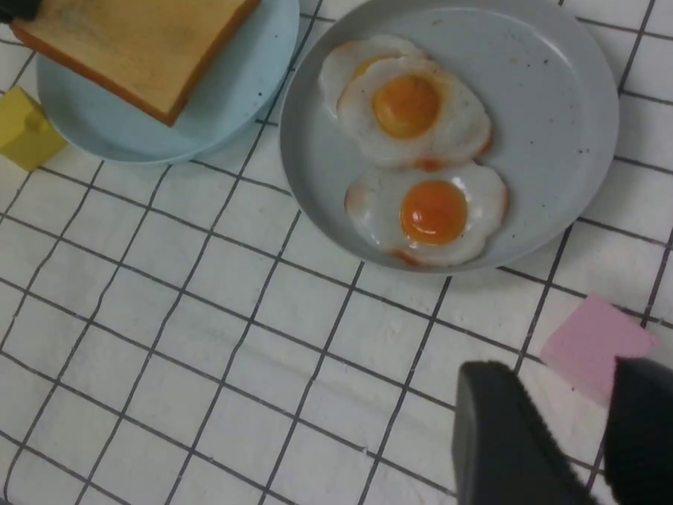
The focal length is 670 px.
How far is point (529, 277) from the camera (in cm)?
36.0
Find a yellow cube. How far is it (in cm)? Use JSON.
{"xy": [27, 141], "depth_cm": 44.3}
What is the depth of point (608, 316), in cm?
31.3
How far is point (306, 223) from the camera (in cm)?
40.2
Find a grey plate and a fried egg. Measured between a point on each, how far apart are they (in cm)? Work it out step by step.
Grey plate: at (493, 33), depth ≈ 40.8 cm
Fried egg: at (427, 215), depth ≈ 37.4 cm
Difference across the image ≈ 12.1 cm
Depth difference = 40.8 − 37.4 = 3.4 cm
Straight-line distance = √(difference across the image² + depth difference²) = √(12.1² + 3.4²) = 12.6 cm
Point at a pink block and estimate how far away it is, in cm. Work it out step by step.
Location: (596, 336)
Edges: (569, 382), (623, 314)
Size in the image = √((623 − 569)² + (382 − 314)²) = 87 px
True size ≈ 4.0 cm
Distance from the camera = focal length × true size ÷ size in the image = 670 × 4.0 ÷ 87 = 30.8 cm
